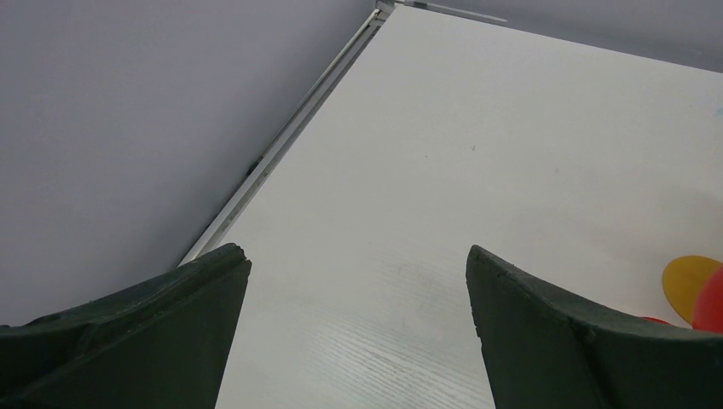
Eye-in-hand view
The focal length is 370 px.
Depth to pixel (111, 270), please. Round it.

The depth is 35cm.

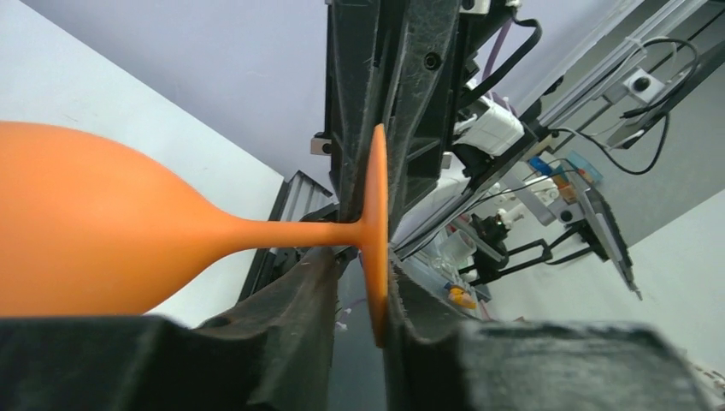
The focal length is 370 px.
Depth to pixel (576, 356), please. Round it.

The depth is 3cm.

